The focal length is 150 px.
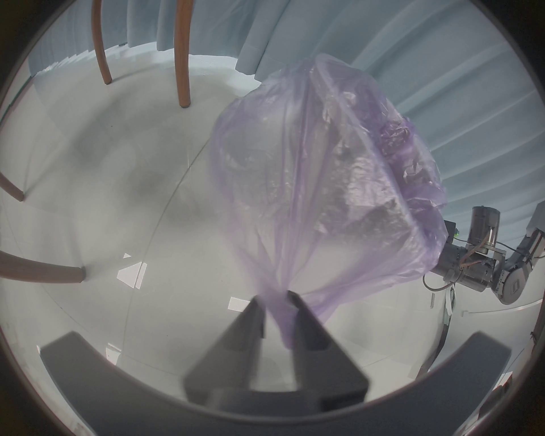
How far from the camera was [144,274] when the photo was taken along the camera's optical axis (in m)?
0.189

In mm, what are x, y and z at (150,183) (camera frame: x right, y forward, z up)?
(-229, 220, 65)

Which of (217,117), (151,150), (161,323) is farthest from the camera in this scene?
(217,117)

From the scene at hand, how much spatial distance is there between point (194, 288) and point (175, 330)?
0.089m

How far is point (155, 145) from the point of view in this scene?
9.19 inches

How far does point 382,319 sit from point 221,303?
53.5 centimetres

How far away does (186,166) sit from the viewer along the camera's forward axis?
25.3cm

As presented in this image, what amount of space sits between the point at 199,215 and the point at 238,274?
12.8cm

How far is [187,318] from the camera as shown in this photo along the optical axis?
19.9 centimetres

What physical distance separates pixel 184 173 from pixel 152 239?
0.135 meters

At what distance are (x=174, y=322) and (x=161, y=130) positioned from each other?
1.255ft

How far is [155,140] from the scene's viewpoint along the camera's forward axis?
234 mm

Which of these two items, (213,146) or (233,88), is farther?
(233,88)

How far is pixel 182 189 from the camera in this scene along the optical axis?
0.243 metres

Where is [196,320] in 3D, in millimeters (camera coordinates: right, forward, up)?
(-132, 204, -175)

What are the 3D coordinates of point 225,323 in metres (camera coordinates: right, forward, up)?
(-0.084, 0.220, -0.188)

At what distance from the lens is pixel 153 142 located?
9.15 inches

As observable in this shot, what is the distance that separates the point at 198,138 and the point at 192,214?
170 millimetres

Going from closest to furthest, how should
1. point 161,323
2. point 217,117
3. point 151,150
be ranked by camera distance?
point 161,323, point 151,150, point 217,117

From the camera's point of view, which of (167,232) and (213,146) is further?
(213,146)

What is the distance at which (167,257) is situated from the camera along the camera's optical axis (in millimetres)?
212

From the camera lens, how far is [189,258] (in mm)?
226
